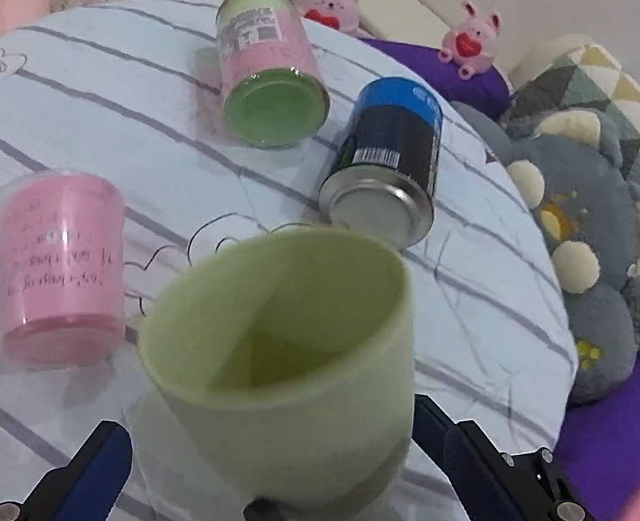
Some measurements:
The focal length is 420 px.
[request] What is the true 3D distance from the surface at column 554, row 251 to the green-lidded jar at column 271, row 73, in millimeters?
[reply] Just about 642 millimetres.
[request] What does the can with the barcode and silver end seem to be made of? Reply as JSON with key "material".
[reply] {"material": "metal"}
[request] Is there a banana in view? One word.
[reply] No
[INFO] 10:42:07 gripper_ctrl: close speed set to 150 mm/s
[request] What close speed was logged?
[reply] The logged close speed was 150 mm/s.
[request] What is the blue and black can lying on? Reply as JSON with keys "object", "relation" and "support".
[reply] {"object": "blue and black can", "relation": "on", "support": "white striped cloth"}
